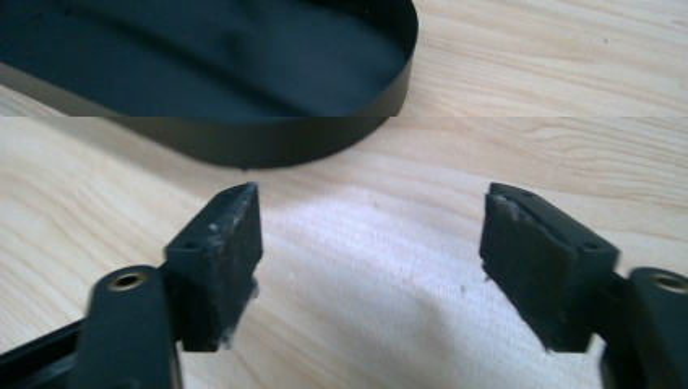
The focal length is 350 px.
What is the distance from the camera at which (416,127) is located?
0.554 ft

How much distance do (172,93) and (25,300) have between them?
110 millimetres

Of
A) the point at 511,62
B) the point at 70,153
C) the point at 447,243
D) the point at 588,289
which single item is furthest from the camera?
the point at 511,62

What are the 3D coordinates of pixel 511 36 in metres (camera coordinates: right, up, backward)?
(0.100, 0.094, -0.207)

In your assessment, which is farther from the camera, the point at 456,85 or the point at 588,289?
the point at 456,85

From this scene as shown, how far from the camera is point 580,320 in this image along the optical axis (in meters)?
0.068

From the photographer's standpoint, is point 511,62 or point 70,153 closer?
point 70,153

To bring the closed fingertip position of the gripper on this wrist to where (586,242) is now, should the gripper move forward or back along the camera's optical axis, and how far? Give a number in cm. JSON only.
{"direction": "back", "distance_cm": 4.6}

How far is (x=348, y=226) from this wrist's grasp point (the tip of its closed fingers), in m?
0.030

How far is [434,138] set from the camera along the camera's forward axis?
165mm

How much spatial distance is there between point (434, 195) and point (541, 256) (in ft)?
0.249

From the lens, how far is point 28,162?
16.0 centimetres

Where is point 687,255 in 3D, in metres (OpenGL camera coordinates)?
(0.130, -0.023, -0.133)

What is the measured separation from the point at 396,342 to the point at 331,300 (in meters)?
0.026

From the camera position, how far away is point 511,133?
166mm

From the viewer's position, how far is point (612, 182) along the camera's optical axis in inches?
5.93

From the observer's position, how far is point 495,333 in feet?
0.384

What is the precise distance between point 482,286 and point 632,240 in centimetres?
6.4

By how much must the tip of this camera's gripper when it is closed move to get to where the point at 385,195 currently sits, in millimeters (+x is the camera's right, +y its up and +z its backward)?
(9, 6, -36)

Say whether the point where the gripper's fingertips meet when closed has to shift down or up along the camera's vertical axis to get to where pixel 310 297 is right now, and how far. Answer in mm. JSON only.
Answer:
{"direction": "down", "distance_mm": 30}

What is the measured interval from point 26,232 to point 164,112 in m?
0.076

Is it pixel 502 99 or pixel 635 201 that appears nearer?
pixel 635 201

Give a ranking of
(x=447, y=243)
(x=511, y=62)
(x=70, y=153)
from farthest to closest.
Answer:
1. (x=511, y=62)
2. (x=70, y=153)
3. (x=447, y=243)

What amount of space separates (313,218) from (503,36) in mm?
162

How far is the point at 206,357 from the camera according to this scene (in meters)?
0.116

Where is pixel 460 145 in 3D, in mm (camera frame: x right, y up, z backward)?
(54, 23, -163)

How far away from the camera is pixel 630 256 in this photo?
0.132 meters
